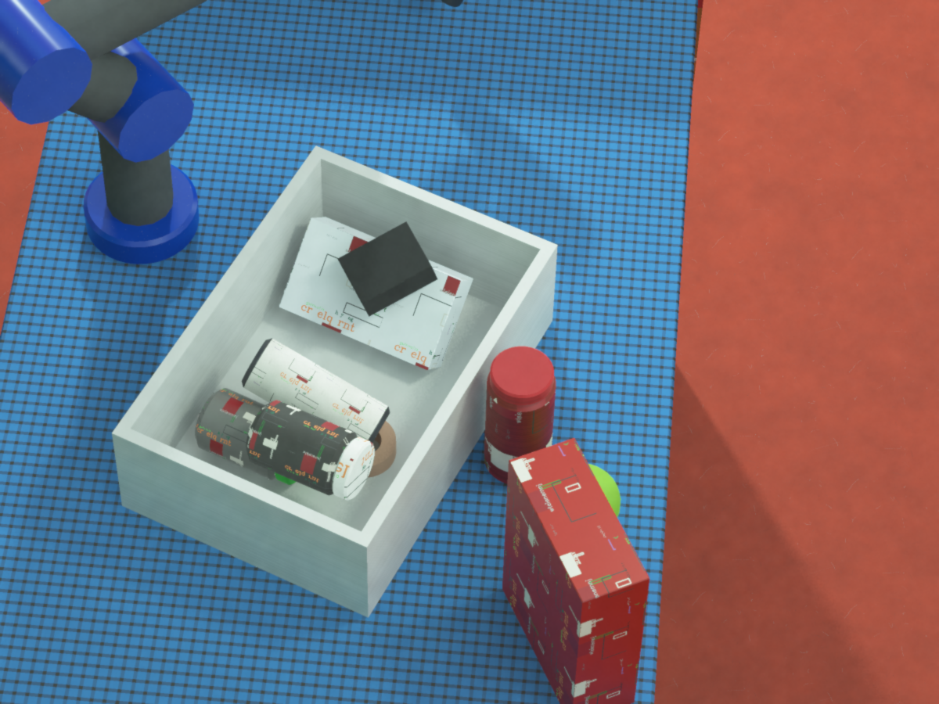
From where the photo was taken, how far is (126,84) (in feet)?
9.12

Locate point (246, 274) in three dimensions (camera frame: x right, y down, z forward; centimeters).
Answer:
(-21.0, -7.3, 282.4)

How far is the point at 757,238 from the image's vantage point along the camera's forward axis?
3999mm

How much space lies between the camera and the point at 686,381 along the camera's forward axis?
3860mm

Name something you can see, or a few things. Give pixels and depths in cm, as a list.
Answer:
- box (342, 310): 287.3 cm

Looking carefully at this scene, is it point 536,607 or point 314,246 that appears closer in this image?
point 536,607

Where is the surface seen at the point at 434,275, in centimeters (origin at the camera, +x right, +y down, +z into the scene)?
(-3.3, -7.2, 283.3)

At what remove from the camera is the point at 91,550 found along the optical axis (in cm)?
276.5

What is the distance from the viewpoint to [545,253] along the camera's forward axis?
9.270 feet

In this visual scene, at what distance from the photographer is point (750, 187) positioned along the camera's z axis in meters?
4.05

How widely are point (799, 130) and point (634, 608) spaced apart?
1.68 meters

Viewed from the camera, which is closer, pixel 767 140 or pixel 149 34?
pixel 149 34

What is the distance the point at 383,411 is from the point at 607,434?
22.5 cm

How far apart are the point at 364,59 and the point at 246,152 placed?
0.17m

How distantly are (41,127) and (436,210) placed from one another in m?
1.36

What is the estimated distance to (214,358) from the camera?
9.291ft

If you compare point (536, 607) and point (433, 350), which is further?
point (433, 350)

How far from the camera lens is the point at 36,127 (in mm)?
4091
